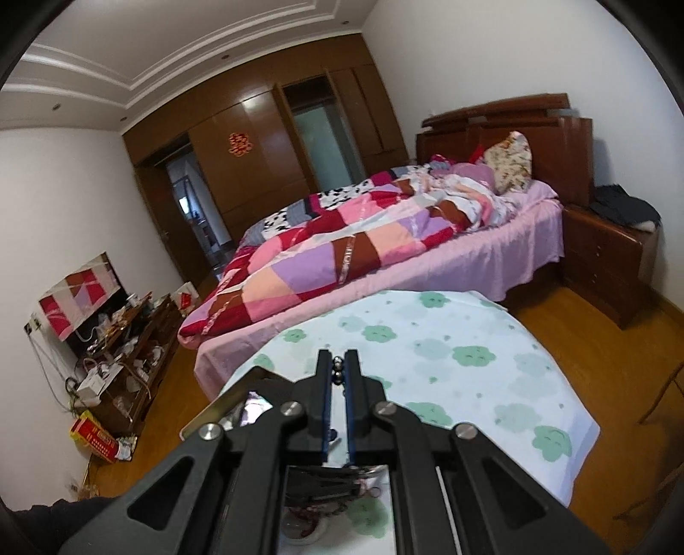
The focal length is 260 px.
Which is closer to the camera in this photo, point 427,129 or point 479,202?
point 479,202

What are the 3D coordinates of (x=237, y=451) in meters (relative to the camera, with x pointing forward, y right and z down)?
(0.063, -0.029, 0.047)

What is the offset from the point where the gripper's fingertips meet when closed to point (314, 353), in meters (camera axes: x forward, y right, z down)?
(0.369, -0.039, 0.083)

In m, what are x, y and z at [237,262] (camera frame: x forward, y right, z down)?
(1.535, -0.590, -0.180)

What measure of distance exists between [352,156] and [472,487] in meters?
3.81

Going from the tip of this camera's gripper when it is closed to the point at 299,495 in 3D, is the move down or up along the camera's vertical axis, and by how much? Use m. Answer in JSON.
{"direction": "down", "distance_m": 0.134}

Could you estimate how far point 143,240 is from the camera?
2.55 meters

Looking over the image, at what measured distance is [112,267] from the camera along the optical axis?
1753 mm

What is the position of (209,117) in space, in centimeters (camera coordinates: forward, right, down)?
(253.3, -159.2, -224.0)

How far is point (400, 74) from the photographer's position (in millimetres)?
2198

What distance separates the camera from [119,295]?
1764mm

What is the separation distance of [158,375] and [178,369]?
0.19 metres

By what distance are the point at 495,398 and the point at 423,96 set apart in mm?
2969

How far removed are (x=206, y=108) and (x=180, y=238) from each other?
193.8 centimetres

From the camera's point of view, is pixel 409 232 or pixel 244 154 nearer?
pixel 409 232

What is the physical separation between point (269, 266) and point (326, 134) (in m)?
3.40

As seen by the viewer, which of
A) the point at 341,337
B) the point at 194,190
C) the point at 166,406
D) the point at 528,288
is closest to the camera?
the point at 341,337

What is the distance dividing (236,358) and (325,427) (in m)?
1.00

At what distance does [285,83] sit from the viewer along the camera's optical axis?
8.163 ft

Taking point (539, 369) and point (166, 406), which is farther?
point (166, 406)

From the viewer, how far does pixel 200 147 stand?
2693 millimetres

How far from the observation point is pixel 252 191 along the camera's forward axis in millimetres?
3090

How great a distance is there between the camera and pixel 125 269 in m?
2.08

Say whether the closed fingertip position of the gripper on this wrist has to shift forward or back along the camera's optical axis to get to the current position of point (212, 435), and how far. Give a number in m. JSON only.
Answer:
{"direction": "back", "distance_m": 0.066}

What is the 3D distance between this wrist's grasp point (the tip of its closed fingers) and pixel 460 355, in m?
0.31

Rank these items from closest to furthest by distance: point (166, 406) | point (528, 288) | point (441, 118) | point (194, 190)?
point (528, 288)
point (166, 406)
point (441, 118)
point (194, 190)

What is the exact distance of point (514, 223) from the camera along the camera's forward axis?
0.97 meters
